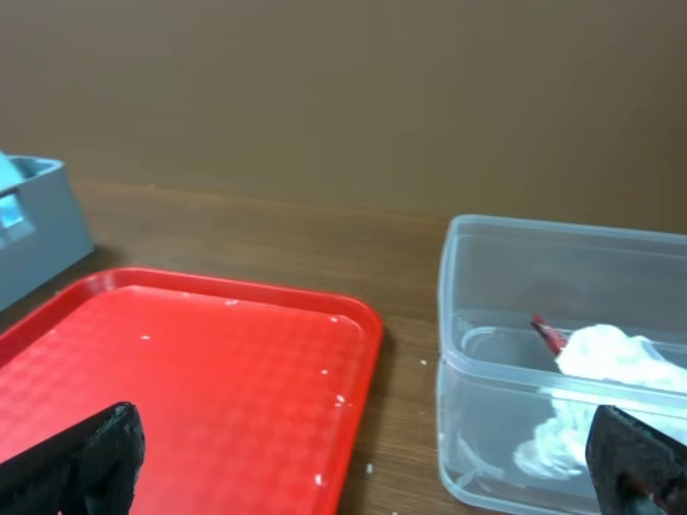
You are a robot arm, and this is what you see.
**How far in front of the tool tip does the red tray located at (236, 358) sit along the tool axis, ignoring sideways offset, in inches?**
Approximately 9.3in.

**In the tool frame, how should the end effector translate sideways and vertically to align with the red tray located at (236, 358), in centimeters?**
The gripper should go 10.5cm to the left and 16.0cm down.

